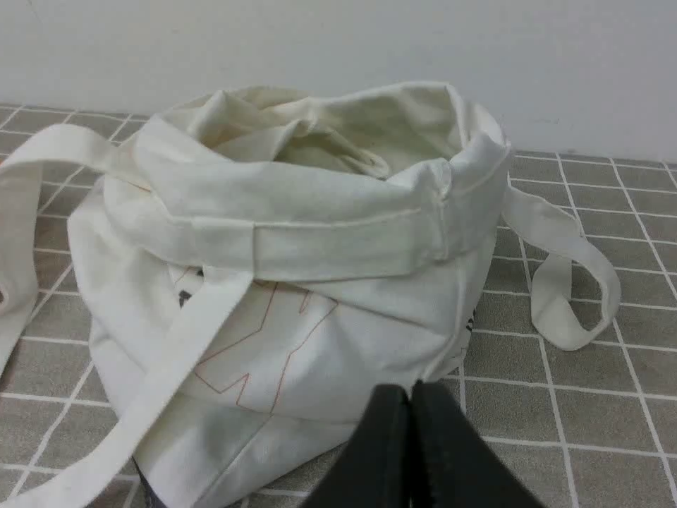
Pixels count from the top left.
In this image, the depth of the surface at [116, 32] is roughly 0.551 metres.
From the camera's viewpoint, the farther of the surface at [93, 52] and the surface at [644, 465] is the surface at [93, 52].
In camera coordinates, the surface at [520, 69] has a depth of 0.538 metres.
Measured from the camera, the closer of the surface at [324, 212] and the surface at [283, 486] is the surface at [324, 212].
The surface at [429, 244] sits 0.250 metres from the camera.
